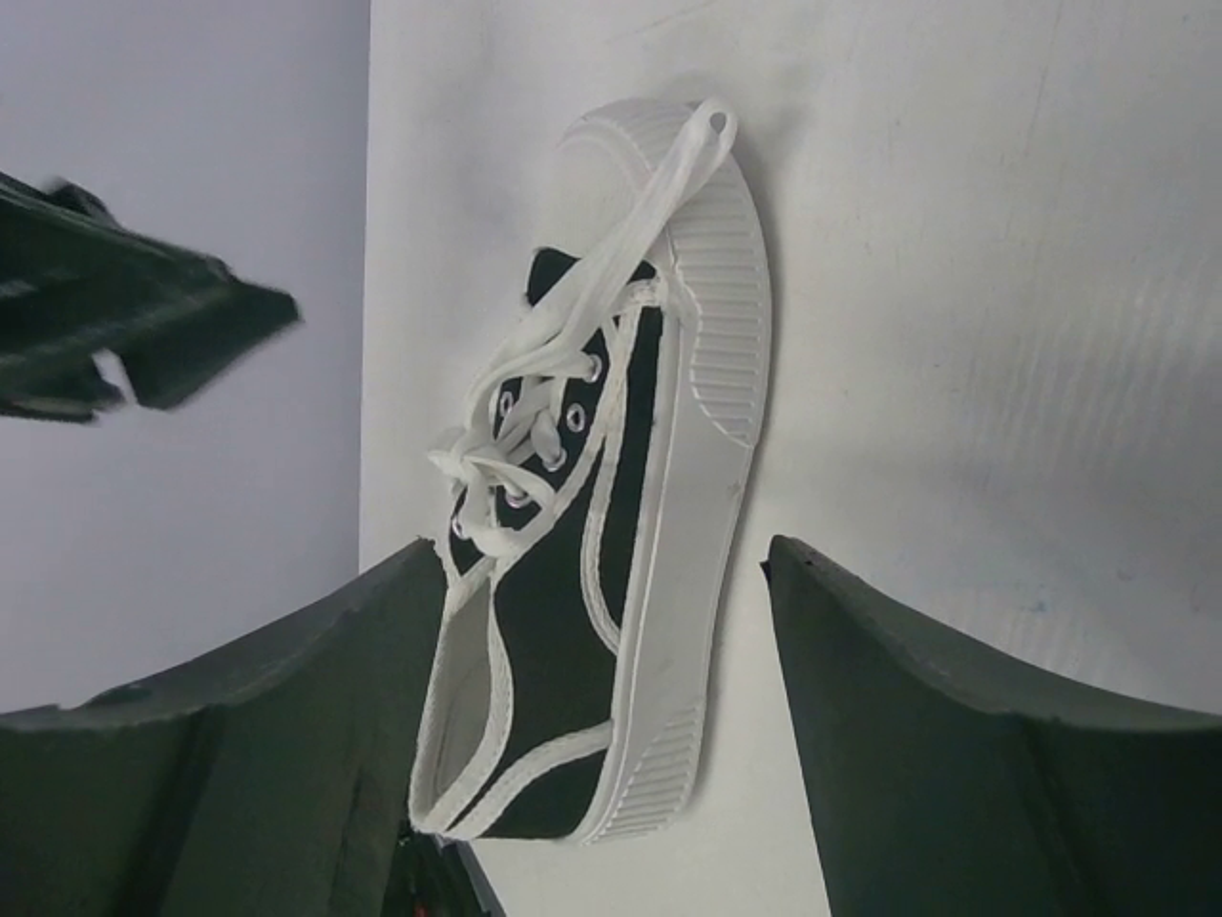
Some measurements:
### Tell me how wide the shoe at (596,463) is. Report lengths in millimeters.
89 mm

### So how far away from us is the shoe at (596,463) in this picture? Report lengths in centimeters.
21.3 cm

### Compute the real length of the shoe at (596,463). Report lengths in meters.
0.227 m

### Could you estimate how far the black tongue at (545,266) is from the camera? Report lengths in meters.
0.249 m

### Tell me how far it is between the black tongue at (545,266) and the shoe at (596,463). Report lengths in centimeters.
7.7 cm

